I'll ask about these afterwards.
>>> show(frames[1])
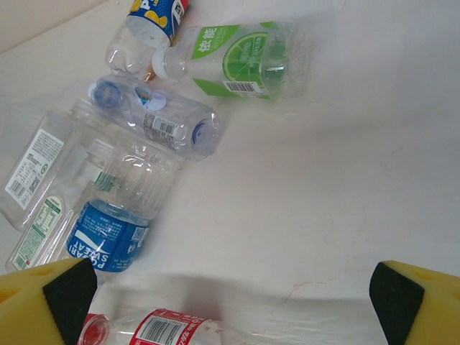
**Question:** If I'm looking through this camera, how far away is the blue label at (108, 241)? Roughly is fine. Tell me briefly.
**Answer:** Around 9 inches.

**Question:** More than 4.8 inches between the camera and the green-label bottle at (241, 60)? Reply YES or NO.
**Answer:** YES

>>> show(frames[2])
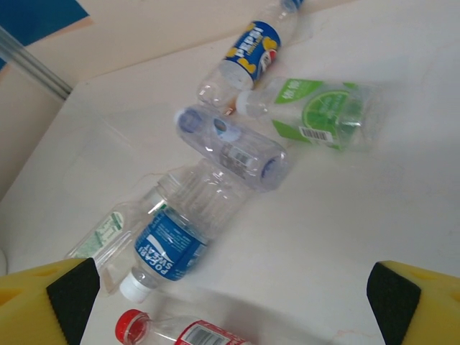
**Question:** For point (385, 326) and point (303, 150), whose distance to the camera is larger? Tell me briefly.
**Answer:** Point (303, 150), by depth.

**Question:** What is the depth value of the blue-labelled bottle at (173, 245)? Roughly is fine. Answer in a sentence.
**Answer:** I'd say 11 inches.

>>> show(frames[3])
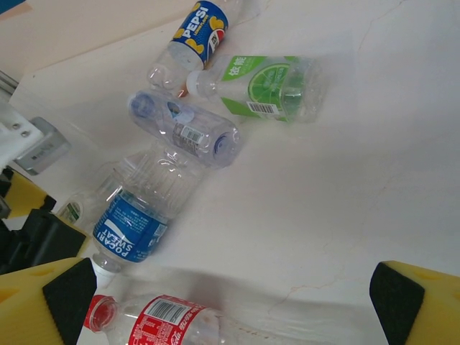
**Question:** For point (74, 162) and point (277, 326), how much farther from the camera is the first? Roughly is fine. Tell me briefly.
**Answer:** Just about 9 inches.

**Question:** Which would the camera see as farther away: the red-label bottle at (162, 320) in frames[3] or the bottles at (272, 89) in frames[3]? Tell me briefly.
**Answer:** The bottles, I'd say.

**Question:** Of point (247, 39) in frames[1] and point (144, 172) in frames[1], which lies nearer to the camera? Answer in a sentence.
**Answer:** Point (247, 39) in frames[1] is nearer.

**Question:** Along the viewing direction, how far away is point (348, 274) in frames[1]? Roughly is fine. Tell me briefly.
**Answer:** 8 inches or so.

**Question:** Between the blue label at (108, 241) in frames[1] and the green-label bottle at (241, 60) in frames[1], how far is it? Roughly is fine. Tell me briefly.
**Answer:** roughly 8 inches

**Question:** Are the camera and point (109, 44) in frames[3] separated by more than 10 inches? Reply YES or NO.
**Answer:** YES

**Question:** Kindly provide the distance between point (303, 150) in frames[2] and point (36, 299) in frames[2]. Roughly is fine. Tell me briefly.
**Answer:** Close to 11 inches.

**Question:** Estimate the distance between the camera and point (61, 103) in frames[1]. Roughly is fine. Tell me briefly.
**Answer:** 17 inches, roughly.

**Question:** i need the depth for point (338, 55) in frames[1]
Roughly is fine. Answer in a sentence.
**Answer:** I'd estimate 10 inches.

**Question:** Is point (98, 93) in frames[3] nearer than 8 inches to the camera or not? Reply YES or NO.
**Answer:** NO

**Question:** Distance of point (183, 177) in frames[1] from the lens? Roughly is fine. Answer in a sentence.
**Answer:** Its depth is about 12 inches.

